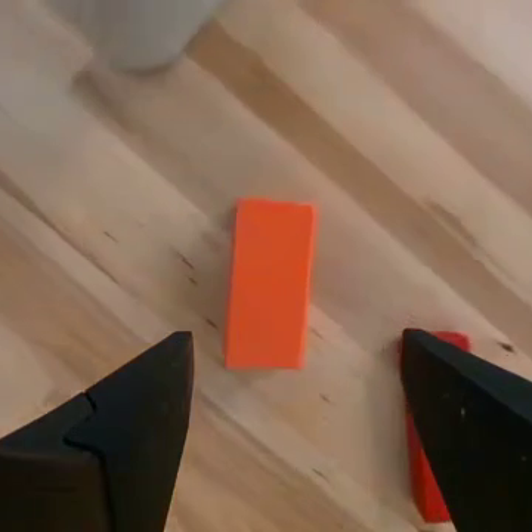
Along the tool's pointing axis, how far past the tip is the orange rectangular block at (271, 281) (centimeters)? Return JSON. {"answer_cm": 6.7}
